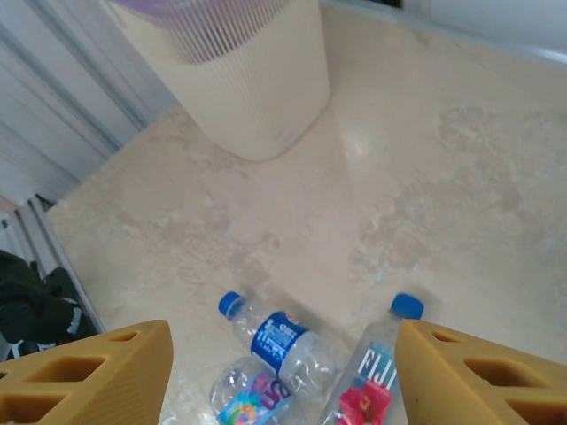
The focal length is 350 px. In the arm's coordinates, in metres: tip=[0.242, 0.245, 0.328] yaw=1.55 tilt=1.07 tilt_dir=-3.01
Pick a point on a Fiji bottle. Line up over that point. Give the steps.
Fiji bottle: at (372, 385)
Where the gripper would land: (362, 407)
Offset right in the image: about 0.011 m
Offset up in the image: about 0.016 m
Image right, in the arm's axes = (cos(yaw), sin(yaw)) = (cos(1.55), sin(1.55)) = (0.021, 1.000)
Image up, in the arm's axes = (-sin(yaw), cos(yaw)) = (-1.000, 0.021)
Move = offset right * image right + offset up * image up = 0.011 * (0.021, 1.000) + 0.016 * (-1.000, 0.021) = (-0.016, 0.011) m
Target = tip + move = (0.242, 0.245) + (-0.016, 0.011) = (0.226, 0.256) m
Distance to move = sqrt((-0.016)^2 + 0.011^2) = 0.019 m
Lined up already (within 0.02 m)? 0.019 < 0.02, so yes
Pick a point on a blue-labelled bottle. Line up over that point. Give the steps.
Blue-labelled bottle: at (292, 340)
Where the gripper would land: (362, 407)
Offset right in the image: about -0.062 m
Offset up in the image: about 0.060 m
Image right, in the arm's axes = (cos(yaw), sin(yaw)) = (cos(1.55), sin(1.55)) = (0.021, 1.000)
Image up, in the arm's axes = (-sin(yaw), cos(yaw)) = (-1.000, 0.021)
Move = offset right * image right + offset up * image up = -0.062 * (0.021, 1.000) + 0.060 * (-1.000, 0.021) = (-0.061, -0.061) m
Target = tip + move = (0.242, 0.245) + (-0.061, -0.061) = (0.181, 0.184) m
Distance to move = sqrt((-0.061)^2 + (-0.061)^2) = 0.086 m
Lined up already (within 0.02 m)? 0.086 >= 0.02, so no
